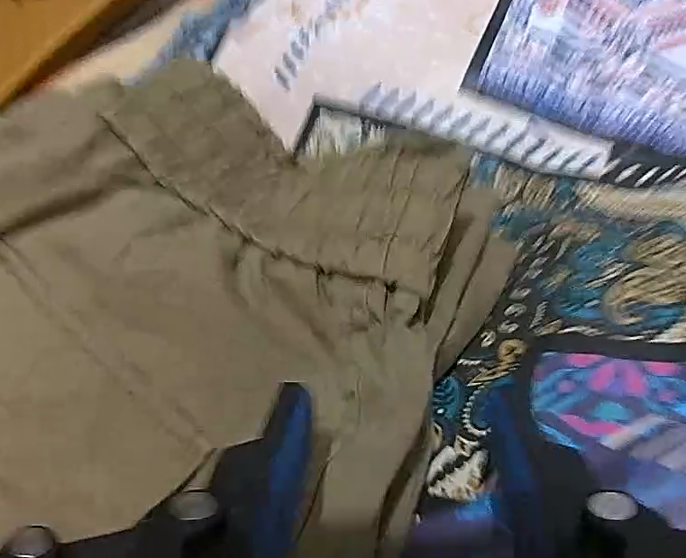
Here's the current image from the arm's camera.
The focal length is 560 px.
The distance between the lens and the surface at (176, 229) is 18 cm.
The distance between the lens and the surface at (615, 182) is 21 cm.
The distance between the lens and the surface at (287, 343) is 15 cm.
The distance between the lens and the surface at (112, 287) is 17 cm.
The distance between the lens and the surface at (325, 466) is 13 cm.
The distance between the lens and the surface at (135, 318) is 16 cm.
